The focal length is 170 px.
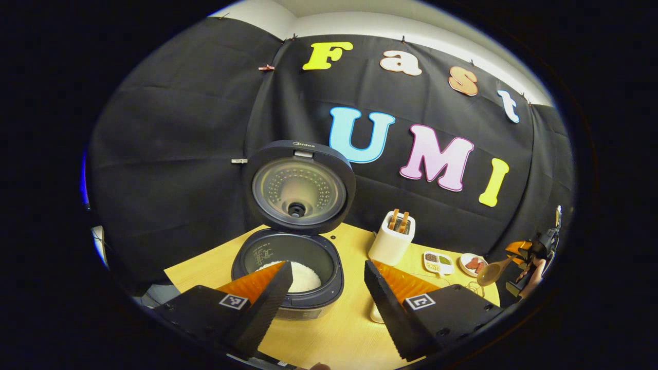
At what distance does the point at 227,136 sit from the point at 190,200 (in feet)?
1.465

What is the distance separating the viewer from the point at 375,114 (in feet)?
2.367

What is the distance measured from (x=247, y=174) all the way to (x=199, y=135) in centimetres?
61.2

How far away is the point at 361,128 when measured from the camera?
75.8 cm

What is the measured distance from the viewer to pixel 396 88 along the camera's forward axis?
649 millimetres

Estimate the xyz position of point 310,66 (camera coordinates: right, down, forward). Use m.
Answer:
(-0.115, -0.872, 0.752)

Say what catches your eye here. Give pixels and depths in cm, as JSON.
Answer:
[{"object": "holder", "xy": [391, 241], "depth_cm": 49.9}, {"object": "cooker", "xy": [306, 275], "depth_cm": 37.8}]

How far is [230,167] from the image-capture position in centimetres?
84.1

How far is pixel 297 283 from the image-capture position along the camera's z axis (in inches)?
13.06

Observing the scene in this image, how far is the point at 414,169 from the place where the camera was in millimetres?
713

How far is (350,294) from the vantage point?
15.09 inches

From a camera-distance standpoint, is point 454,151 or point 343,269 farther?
point 454,151

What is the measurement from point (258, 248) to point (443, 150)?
0.870 meters

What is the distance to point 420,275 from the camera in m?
0.470

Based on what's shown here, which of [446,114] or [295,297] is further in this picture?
[446,114]

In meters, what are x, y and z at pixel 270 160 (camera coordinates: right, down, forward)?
(-0.108, -0.059, 0.288)

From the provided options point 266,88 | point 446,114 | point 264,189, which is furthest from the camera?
point 266,88

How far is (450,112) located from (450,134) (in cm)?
14.4
